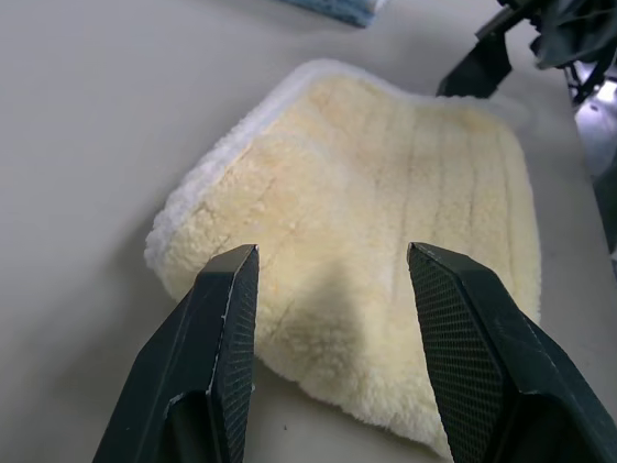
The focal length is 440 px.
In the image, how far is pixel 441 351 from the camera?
0.084 m

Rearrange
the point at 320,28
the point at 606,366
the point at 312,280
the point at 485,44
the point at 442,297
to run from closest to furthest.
the point at 442,297
the point at 312,280
the point at 606,366
the point at 485,44
the point at 320,28

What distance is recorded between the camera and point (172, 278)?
0.127 m

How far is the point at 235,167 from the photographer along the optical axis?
131mm

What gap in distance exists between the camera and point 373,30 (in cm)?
38.1

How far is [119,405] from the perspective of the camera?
0.194ft

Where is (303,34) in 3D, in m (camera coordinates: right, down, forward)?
(-0.005, -0.159, 0.344)

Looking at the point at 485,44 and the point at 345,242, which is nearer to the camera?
the point at 345,242

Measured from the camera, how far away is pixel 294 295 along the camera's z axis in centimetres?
11.9

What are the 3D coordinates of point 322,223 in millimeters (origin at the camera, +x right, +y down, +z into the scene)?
(5, -3, 146)

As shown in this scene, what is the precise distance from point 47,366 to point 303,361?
0.240ft

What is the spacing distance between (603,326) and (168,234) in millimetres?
178

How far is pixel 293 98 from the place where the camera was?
0.177m

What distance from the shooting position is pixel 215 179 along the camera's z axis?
0.127 meters

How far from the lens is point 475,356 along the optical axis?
0.069 metres

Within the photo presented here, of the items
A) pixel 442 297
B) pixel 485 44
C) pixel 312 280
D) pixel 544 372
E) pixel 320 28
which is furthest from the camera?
pixel 320 28

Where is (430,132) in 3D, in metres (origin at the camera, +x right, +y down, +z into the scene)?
(0.057, -0.046, 0.203)

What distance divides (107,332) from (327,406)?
0.070 metres

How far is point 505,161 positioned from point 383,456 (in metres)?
0.135

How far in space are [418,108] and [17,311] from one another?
0.615 feet

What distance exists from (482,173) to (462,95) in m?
0.097

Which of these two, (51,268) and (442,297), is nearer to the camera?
(442,297)

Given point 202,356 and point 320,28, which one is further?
point 320,28
